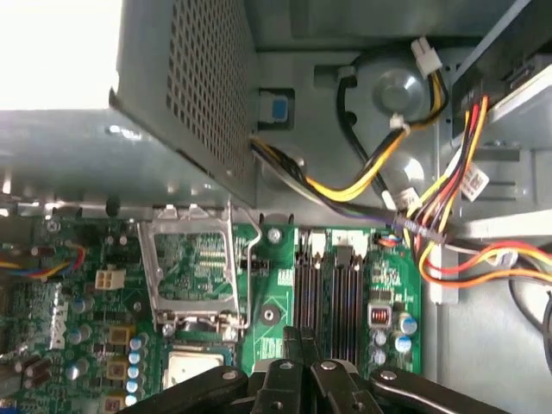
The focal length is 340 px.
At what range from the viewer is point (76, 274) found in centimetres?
19.7

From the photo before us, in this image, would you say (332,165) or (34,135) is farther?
(332,165)

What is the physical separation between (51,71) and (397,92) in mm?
191

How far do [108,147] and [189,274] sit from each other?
12.7 cm

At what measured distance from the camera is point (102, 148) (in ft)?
0.254

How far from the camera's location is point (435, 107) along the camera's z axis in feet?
0.595

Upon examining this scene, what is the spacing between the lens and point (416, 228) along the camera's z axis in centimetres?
14.8

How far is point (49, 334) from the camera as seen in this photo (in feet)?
0.639

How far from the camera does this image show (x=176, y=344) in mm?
185

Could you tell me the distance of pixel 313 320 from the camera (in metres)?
0.179

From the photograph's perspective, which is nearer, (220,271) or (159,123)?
(159,123)

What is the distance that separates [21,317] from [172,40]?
0.203m

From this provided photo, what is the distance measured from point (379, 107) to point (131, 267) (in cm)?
17.2

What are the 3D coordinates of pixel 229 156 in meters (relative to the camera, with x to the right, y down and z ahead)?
(-0.018, -0.021, 0.132)

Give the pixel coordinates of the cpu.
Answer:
[197, 370]

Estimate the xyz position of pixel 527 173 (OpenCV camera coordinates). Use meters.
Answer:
(0.138, -0.021, 0.185)

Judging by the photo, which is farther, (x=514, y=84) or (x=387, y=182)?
(x=387, y=182)

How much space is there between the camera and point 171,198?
0.545ft
